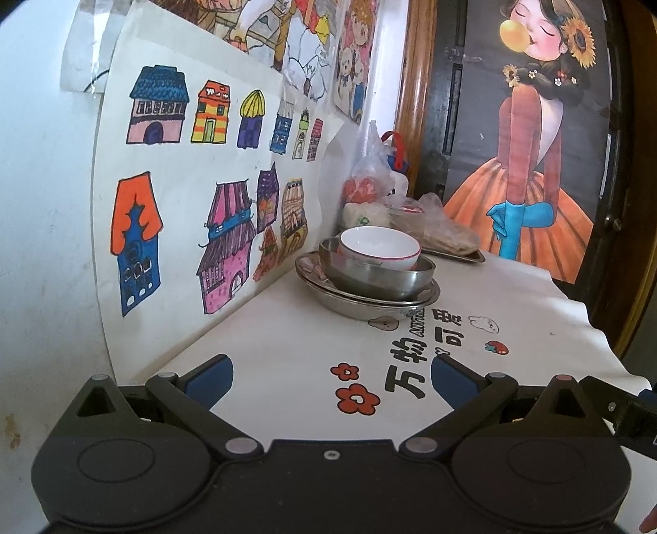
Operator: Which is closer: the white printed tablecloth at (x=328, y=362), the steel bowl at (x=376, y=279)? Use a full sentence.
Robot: The nearer to the camera, of the white printed tablecloth at (x=328, y=362) and the steel bowl at (x=376, y=279), is the white printed tablecloth.
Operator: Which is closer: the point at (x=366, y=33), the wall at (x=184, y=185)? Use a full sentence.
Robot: The nearer to the camera, of the point at (x=366, y=33) and the wall at (x=184, y=185), is the wall at (x=184, y=185).
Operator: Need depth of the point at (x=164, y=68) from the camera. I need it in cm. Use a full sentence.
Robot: In camera coordinates, the point at (x=164, y=68) has a depth of 12.2 cm.
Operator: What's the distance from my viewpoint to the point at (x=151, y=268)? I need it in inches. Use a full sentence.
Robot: In this image, the depth of the point at (x=151, y=268) is roughly 6.7 in.
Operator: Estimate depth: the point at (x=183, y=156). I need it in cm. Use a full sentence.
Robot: The point at (x=183, y=156) lies at roughly 16.8 cm from the camera.
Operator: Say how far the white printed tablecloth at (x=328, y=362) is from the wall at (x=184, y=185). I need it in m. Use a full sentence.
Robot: Taking depth into account, the white printed tablecloth at (x=328, y=362) and the wall at (x=184, y=185) are 0.167 m apart.
